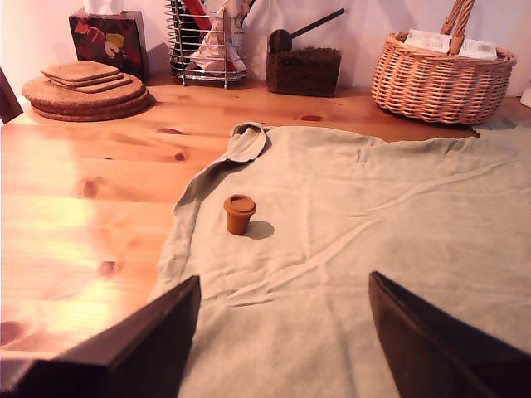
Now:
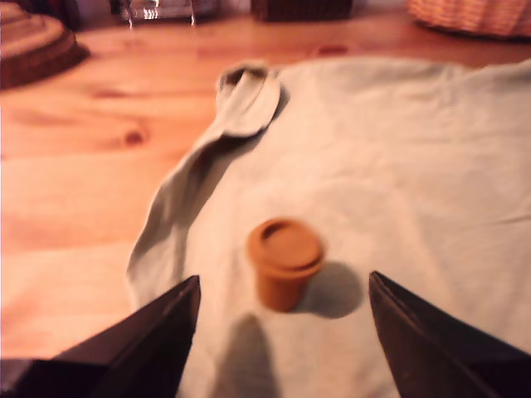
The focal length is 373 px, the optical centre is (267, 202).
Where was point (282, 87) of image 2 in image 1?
[267, 139]
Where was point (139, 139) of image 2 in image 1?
[183, 158]
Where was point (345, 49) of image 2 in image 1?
[319, 118]
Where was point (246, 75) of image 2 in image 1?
[249, 129]
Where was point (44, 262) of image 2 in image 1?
[135, 205]
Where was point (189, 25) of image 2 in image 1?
[223, 89]
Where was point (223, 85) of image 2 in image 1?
[234, 134]
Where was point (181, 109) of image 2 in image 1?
[207, 144]
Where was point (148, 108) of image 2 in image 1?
[189, 141]
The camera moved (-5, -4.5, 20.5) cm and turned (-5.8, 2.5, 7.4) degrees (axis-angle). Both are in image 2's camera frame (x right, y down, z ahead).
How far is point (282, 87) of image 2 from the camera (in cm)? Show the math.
Same point in image 1: (267, 139)
Lens distortion: small
With the camera's turn undone = (267, 139) rotated by (5.8, -2.5, -7.4) degrees = (240, 101)
Shift in x = 240 - 282 = -42 px
Pixels from centre = 240 - 267 = -27 px
Depth = (focal length × move right - pixels from centre × move ahead) / shift = (373 × (-5) - (-27) × 20.5) / (-42) = (-1865 - (-553.5)) / (-42) = -1311.5 / (-42) = 31.2 cm
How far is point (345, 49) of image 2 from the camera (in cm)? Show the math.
Same point in image 1: (319, 118)
Lens distortion: small
With the camera's turn undone = (319, 118) rotated by (5.8, -2.5, -7.4) degrees = (290, 73)
Shift in x = 290 - 345 = -55 px
Pixels from centre = 290 - 267 = 23 px
Depth = (focal length × move right - pixels from centre × move ahead) / shift = (373 × (-5) - 23 × 20.5) / (-55) = (-1865 - 471.5) / (-55) = -2336.5 / (-55) = 42.5 cm
